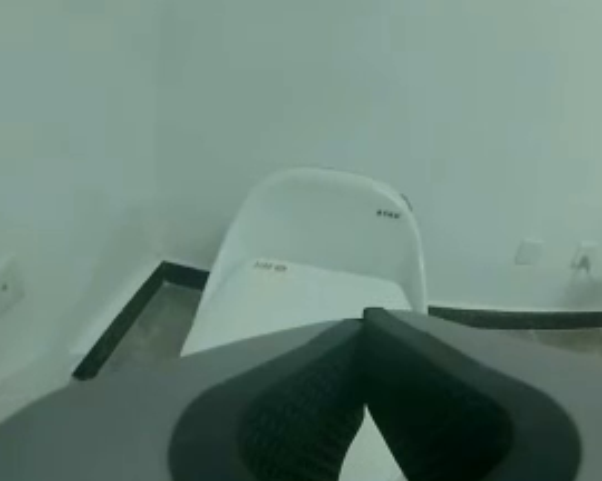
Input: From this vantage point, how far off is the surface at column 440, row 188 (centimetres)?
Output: 88.4 centimetres
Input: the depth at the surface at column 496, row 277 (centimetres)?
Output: 101.8 centimetres
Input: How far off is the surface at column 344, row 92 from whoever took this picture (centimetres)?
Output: 78.9 centimetres
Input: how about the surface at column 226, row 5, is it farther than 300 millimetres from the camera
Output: yes
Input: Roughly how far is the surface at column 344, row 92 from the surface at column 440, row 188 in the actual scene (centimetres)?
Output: 38.3 centimetres
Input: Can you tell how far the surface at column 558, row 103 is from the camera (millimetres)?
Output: 701 millimetres
